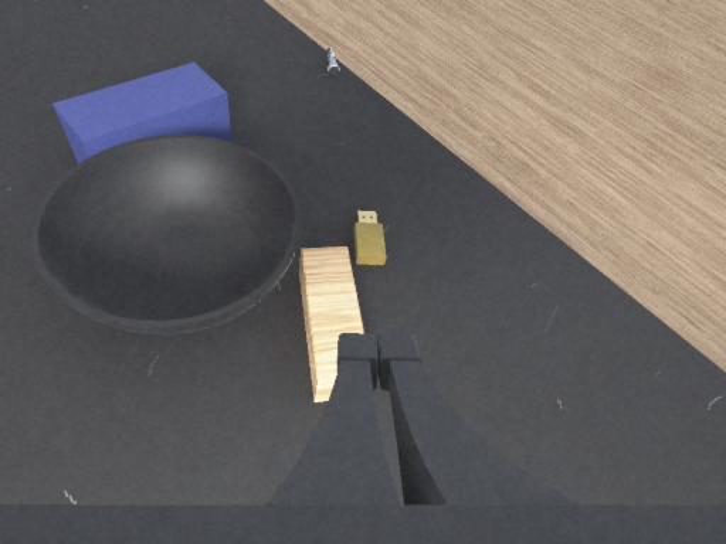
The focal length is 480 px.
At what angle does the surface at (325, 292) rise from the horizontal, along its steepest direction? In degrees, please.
0
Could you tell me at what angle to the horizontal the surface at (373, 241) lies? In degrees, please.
0
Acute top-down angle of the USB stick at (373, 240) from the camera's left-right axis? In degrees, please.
86
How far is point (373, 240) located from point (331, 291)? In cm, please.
6.1
